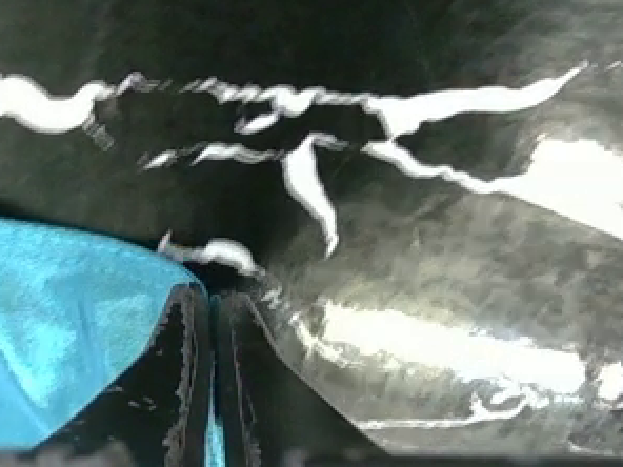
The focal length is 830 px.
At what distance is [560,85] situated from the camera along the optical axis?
0.416 feet

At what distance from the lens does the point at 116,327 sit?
164 millimetres

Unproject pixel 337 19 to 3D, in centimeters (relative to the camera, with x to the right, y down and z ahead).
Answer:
(0.4, -3.3, 12.5)

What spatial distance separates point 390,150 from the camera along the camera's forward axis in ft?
0.449

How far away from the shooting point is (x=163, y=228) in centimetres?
15.3

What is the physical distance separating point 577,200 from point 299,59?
5.0cm

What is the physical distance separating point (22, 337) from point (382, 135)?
0.088 meters

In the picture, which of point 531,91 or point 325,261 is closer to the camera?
point 531,91

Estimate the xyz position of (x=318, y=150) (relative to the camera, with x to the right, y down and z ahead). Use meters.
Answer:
(0.001, -0.014, 0.139)

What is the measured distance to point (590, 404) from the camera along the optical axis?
0.530ft

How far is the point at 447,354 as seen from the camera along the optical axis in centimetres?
16.0

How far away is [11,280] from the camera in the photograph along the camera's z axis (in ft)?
0.533

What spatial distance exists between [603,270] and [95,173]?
9.0 centimetres

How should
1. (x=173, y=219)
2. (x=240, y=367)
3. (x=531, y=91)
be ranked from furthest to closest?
(x=173, y=219) > (x=531, y=91) > (x=240, y=367)

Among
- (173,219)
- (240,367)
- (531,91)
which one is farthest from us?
(173,219)

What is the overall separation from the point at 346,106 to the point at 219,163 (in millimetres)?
25

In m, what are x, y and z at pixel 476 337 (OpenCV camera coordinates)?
(0.030, 0.019, 0.156)

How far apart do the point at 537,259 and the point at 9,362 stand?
0.110 m

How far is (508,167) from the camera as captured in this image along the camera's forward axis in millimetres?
136

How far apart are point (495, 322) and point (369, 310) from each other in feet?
0.074

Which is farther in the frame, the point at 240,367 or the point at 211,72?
the point at 211,72

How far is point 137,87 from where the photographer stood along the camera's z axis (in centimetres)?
13.7

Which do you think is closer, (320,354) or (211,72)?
(211,72)
